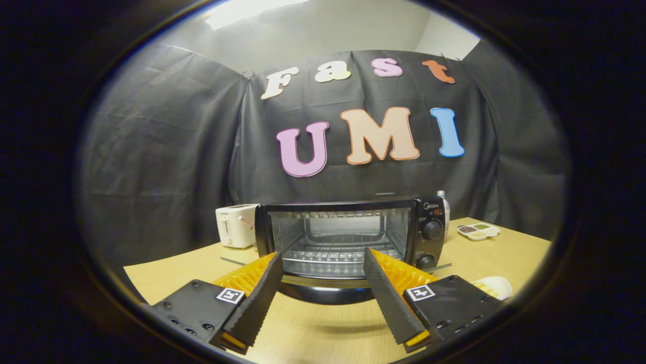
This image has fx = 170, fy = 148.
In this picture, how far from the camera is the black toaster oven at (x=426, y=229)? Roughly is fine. 23 cm
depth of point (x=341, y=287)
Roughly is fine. 25 cm
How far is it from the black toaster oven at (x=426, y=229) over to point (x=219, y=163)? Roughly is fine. 102 cm
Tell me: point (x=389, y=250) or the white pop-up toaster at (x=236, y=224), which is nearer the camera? Point (x=389, y=250)
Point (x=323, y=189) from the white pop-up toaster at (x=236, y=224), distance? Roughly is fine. 44 cm
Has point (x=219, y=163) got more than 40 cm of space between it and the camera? Yes
